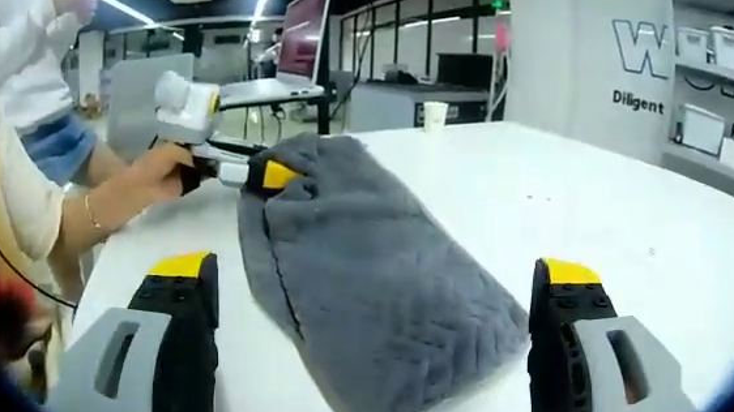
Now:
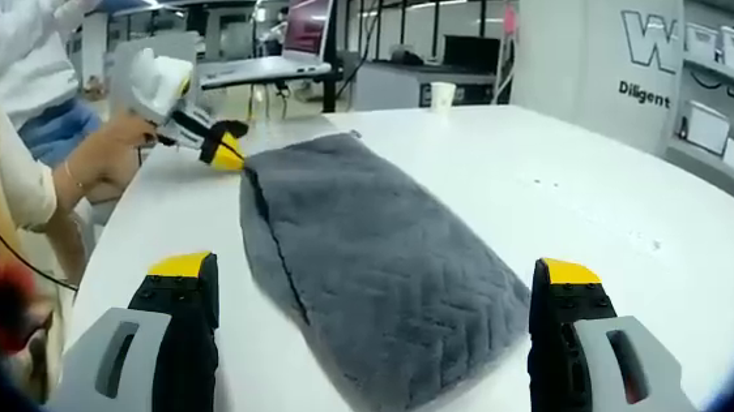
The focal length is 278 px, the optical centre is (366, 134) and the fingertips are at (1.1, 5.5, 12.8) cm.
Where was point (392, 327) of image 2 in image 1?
[382, 345]
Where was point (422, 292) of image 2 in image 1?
[413, 312]
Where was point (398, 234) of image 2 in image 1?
[394, 254]
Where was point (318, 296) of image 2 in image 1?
[311, 313]
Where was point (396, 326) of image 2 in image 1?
[385, 343]
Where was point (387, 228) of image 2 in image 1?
[383, 248]
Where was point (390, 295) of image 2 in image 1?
[382, 314]
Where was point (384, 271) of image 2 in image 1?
[377, 290]
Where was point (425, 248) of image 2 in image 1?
[419, 269]
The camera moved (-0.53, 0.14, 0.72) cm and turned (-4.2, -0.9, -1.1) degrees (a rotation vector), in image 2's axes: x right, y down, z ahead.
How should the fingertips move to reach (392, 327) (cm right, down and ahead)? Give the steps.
In image 1: (382, 345)
Lens distortion: too large to triangulate
Depth by eye ≈ 14.9 cm
Right of the camera ≈ 1.7 cm
Down from the camera ≈ 12.7 cm
From the fingertips = (right, down, depth) - fingertips = (1.7, 12.7, 14.9) - (1.1, 5.5, 12.8) = (0.6, 7.2, 2.1) cm
If I closed now, would that point be between the fingertips? no
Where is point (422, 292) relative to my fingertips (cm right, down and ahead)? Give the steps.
In image 1: (413, 312)
Lens distortion: too large to triangulate
Depth by eye ≈ 17.8 cm
Right of the camera ≈ 4.1 cm
Down from the camera ≈ 11.7 cm
From the fingertips = (right, down, depth) - fingertips = (4.1, 11.7, 17.8) - (1.1, 5.5, 12.8) = (3.0, 6.2, 5.0) cm
If I closed now, would that point be between the fingertips? no
